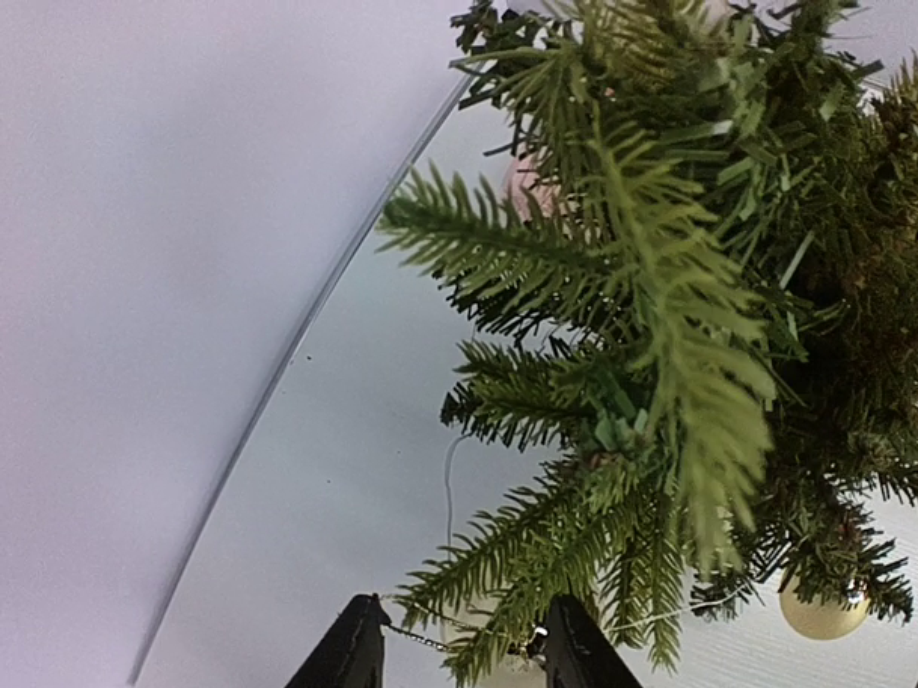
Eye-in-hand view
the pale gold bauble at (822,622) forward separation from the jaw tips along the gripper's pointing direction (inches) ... 2
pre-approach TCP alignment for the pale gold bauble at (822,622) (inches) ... 7 to the right, 5 down
